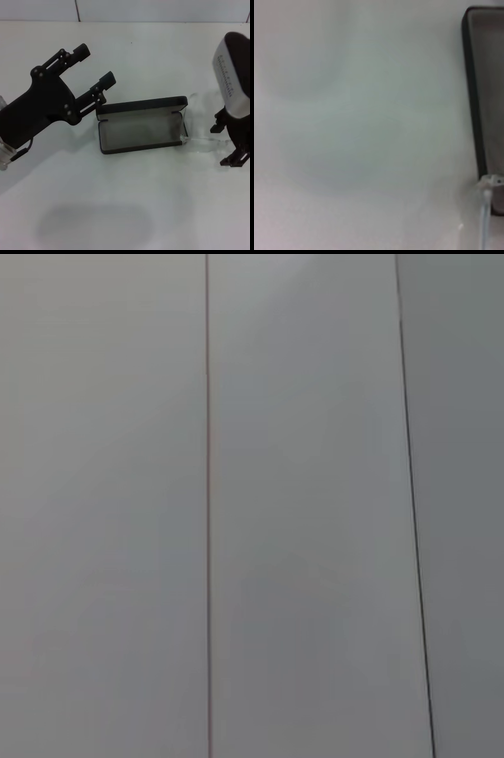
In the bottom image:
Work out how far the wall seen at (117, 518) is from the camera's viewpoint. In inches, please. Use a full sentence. From the viewpoint of this photo, the wall seen at (117, 518) is 21.7 in away.
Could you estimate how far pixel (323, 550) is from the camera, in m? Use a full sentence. The distance between the lens and pixel (323, 550) is 0.757 m.
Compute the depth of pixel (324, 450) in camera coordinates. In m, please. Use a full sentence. Along the camera's viewing axis, pixel (324, 450) is 0.789 m out.
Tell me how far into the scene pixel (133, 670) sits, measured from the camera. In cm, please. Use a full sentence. Seen from the camera, pixel (133, 670) lies at a depth of 53.7 cm.
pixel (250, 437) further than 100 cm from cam no
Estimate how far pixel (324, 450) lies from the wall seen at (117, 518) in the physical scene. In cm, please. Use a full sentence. Measured in 3D, the distance from the wall seen at (117, 518) to pixel (324, 450) is 30.0 cm.
